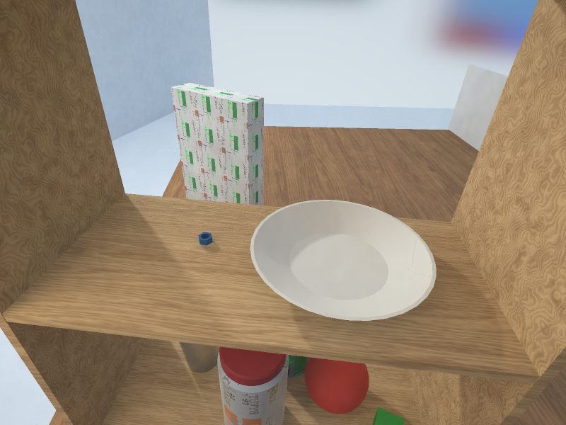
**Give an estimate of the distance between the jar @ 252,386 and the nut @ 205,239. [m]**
about 0.152 m

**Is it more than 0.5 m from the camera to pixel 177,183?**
yes

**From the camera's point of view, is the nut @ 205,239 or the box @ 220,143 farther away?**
the box

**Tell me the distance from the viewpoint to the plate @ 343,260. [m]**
about 0.315 m

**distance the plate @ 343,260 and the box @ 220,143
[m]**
about 0.416 m

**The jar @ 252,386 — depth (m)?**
about 0.322 m

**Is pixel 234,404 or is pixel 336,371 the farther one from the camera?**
pixel 336,371

